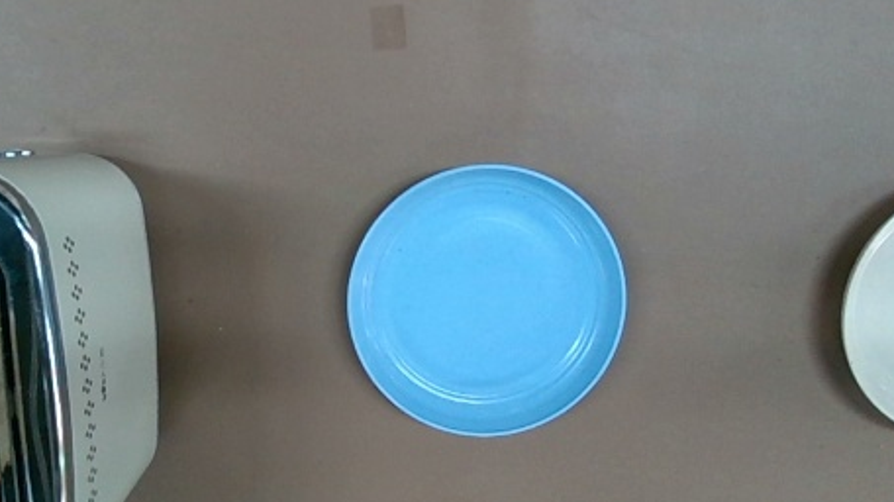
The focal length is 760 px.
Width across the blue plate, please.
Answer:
Close to 200 millimeters.
